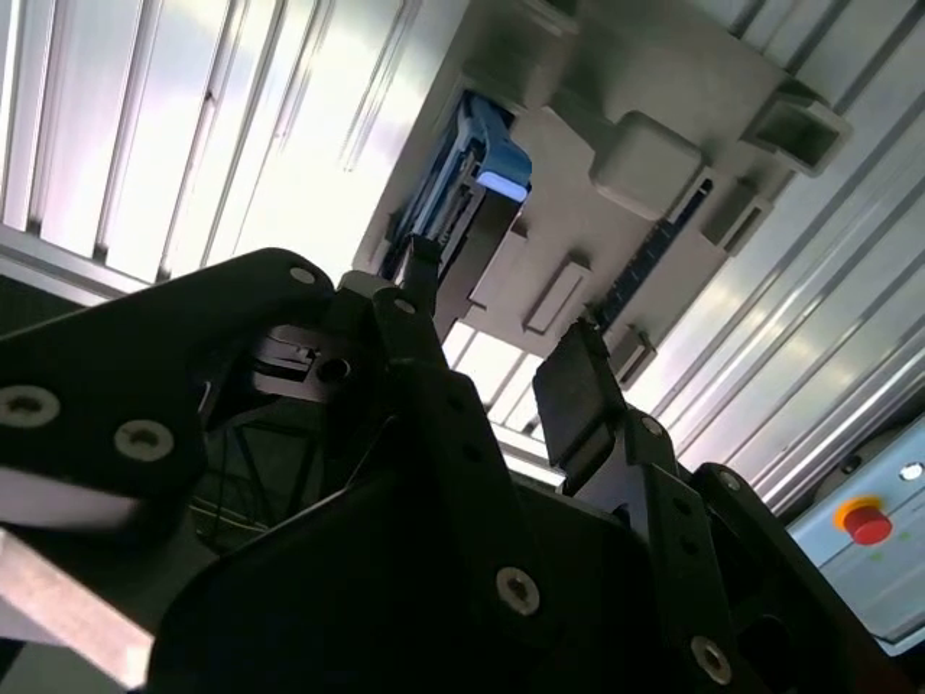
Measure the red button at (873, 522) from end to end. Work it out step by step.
Physical size ≈ 2.8 cm
Edges: (850, 534), (886, 516)
Size in the image = √((886 - 850)² + (534 - 516)²) = 40 px
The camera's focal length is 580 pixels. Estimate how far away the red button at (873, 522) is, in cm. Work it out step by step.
Depth = focal length × physical size / size in the image = 580 × 2.8 / 40 = 40.6 cm
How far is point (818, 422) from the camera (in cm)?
44.5
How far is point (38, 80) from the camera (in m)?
0.312
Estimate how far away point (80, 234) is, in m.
0.358
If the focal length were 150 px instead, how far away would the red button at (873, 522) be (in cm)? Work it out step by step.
Depth = focal length × physical size / size in the image = 150 × 2.8 / 40 = 10.5 cm
